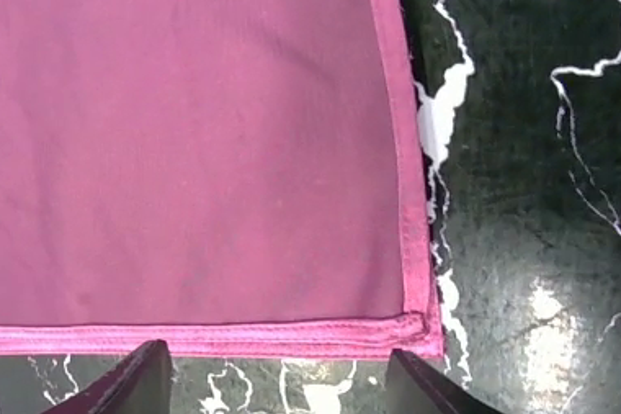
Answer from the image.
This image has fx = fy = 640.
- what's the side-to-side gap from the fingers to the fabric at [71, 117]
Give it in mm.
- left: 73 mm
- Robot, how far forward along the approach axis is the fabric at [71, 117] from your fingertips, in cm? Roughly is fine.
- about 11 cm
